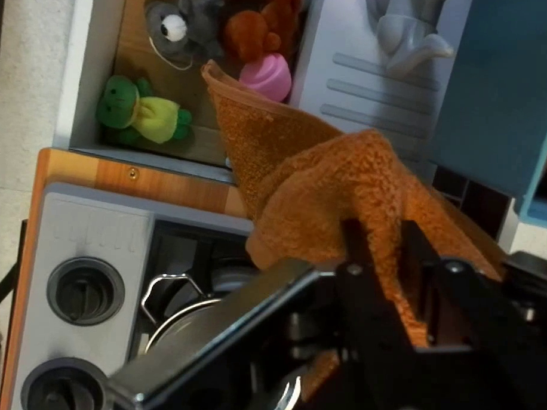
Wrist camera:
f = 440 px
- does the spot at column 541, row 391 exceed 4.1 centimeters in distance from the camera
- Yes
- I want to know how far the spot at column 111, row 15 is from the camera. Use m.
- Roughly 0.339 meters
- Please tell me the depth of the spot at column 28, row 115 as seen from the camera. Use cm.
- Roughly 86.5 centimeters
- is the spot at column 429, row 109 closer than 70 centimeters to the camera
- Yes
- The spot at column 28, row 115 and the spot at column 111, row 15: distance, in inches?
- Roughly 24.6 inches
